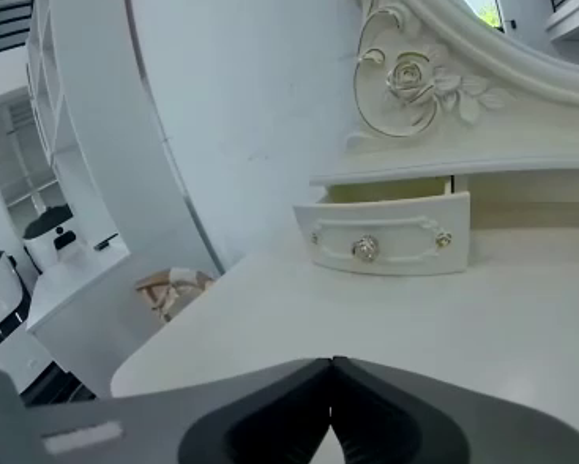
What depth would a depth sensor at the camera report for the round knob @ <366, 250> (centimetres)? 23.4 centimetres.
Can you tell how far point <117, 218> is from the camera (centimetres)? 69.0 centimetres.
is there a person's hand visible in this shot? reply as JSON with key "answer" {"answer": "no"}
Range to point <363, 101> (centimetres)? 34.6 centimetres.
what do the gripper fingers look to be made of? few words Black plastic or rubber
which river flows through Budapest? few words The Danube
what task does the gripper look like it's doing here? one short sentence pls It seems to be opening or closing a small drawer on a white dressing table.
